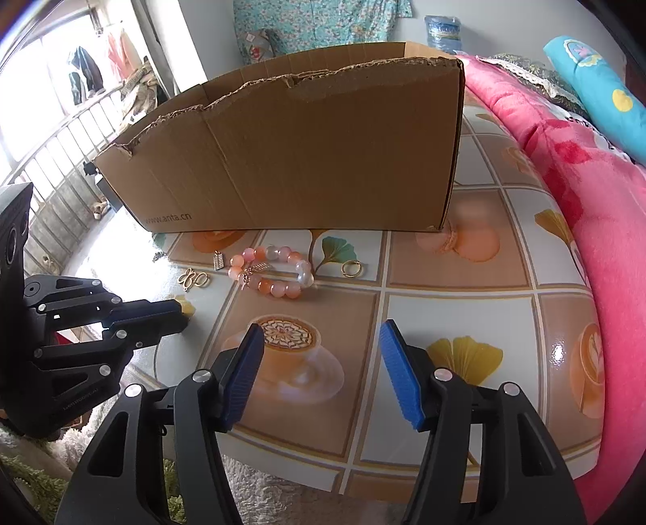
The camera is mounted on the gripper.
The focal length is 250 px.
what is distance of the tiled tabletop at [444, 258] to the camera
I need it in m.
It's about 0.146 m away.

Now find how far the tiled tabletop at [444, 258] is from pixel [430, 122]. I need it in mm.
About 86 mm apart.

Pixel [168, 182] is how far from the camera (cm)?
16.5 cm or so.

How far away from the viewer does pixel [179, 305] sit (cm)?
Pixel [179, 305] sits about 15.1 cm away.

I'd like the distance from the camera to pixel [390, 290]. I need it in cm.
14.3 cm.

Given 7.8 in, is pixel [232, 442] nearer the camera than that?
yep

